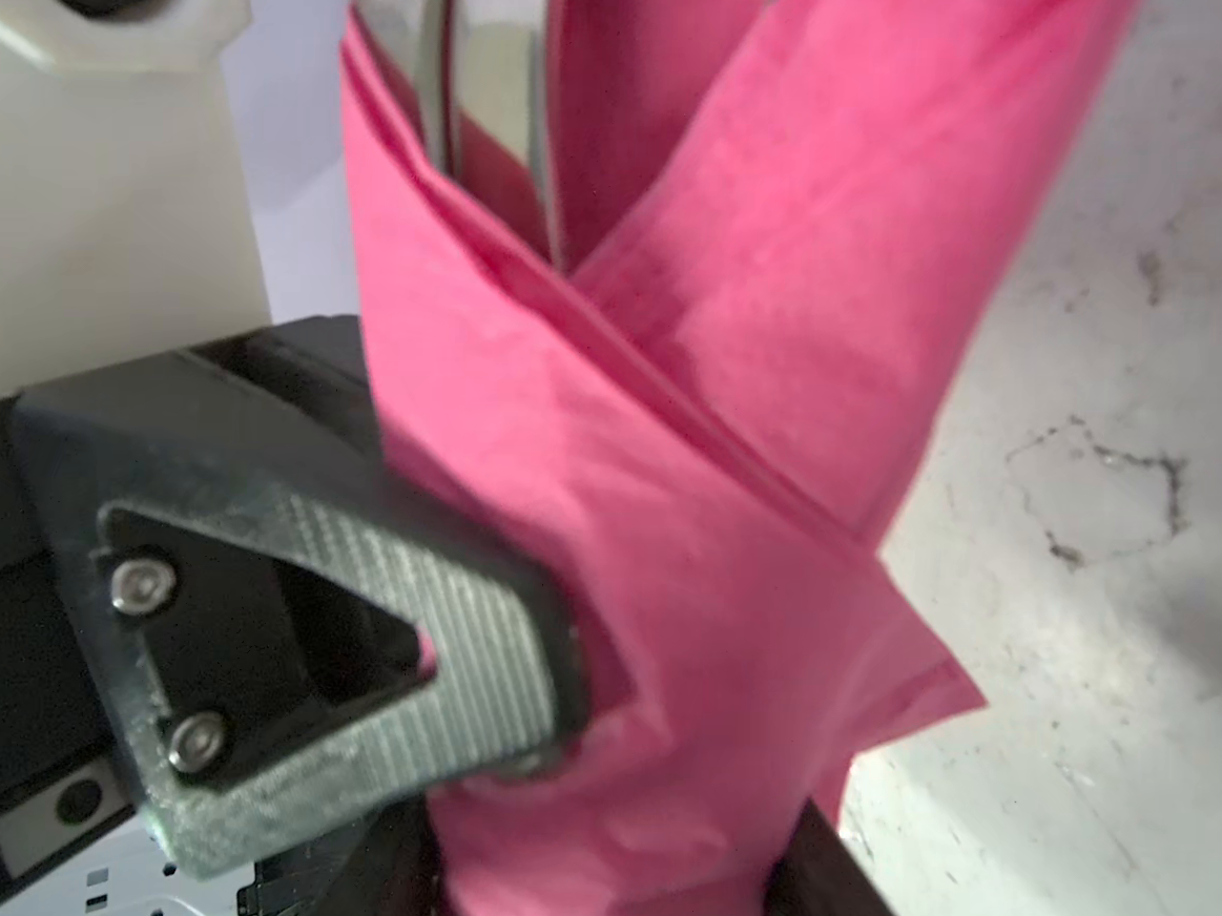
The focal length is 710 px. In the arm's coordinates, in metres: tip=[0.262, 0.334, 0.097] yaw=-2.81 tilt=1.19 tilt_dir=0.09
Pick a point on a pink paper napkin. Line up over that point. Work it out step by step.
Pink paper napkin: pixel (674, 415)
Going straight down, the gripper lands at: (992, 676)
Error right in the image: about 0.024 m (as if seen from straight overhead; perspective puts the point's pixel left of the landing spot)
Error up in the image: about 0.058 m
Image right, in the arm's axes = (cos(yaw), sin(yaw)) = (cos(-2.81), sin(-2.81)) = (-0.946, -0.326)
Image up, in the arm's axes = (-sin(yaw), cos(yaw)) = (0.326, -0.946)
Move = error right * image right + error up * image up = 0.024 * (-0.946, -0.326) + 0.058 * (0.326, -0.946) = (-0.004, -0.063) m
Goal = tip + move = (0.262, 0.334) + (-0.004, -0.063) = (0.258, 0.271) m
Length of the move = sqrt((-0.004)^2 + (-0.063)^2) = 0.063 m
Lined up already (within 0.02 m)? 0.063 >= 0.02, so no
